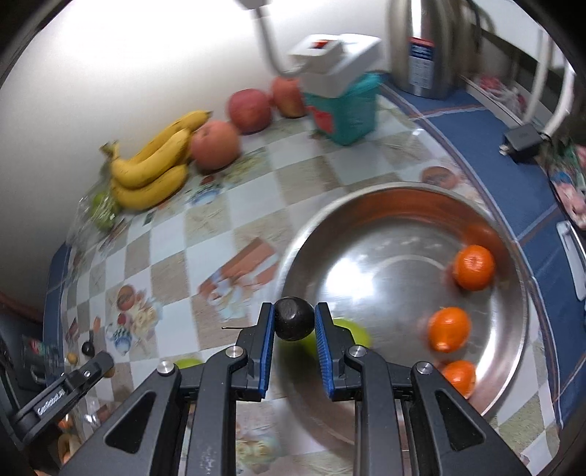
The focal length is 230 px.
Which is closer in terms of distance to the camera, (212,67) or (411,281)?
(411,281)

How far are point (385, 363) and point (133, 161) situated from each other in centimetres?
41.6

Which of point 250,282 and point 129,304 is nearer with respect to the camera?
point 250,282

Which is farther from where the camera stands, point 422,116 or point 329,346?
point 422,116

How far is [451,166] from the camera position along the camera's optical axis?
209 millimetres

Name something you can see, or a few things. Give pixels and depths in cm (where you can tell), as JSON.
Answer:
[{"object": "green fruit", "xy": [357, 335]}, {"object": "dark fruit", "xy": [294, 318], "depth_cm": 12.1}, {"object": "steel bowl", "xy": [513, 330]}]

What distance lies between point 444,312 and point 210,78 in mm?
444

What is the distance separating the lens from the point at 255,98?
0.899ft

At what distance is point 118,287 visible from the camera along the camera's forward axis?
0.27 meters

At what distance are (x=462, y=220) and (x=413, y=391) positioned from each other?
0.18 metres

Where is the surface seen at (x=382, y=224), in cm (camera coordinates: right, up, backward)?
(8.6, 2.6, -20.1)

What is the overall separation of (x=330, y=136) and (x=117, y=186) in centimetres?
35.7

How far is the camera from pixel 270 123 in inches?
12.44

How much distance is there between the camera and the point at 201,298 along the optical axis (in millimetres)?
225

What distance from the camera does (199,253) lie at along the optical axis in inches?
9.73

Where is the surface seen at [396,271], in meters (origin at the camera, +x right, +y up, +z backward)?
(0.094, -0.017, -0.187)

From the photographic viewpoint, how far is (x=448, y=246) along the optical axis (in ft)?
0.59

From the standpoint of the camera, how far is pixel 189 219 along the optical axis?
272 millimetres
